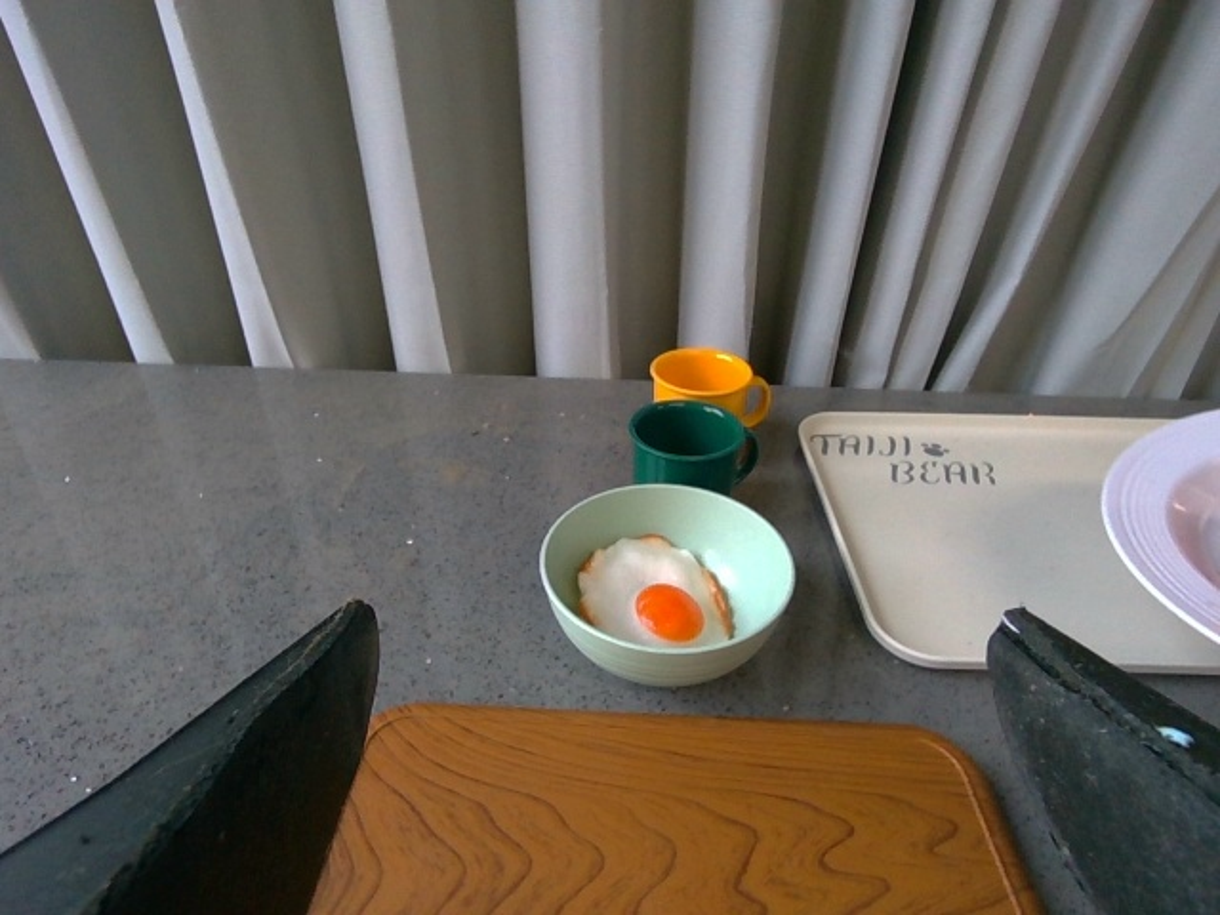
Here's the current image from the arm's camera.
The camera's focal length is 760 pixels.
Edge to edge, how wide is the pale green bowl at (731,538)?
=> About 125 mm
What is the distance between the fried egg at (645,589) and the wooden board at (481,809), measured point to point?
=> About 143 mm
How much distance separates the camera from the wooden board at (481,809)?
=> About 320 mm
